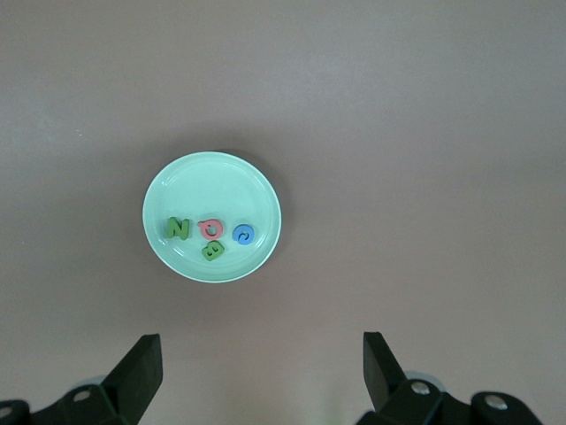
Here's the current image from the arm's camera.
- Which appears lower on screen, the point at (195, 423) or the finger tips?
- The point at (195, 423)
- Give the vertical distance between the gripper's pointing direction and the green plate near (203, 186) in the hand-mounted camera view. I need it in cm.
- Up by 6.0 centimetres
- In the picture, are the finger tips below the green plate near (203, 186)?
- Yes
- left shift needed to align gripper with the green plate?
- Yes
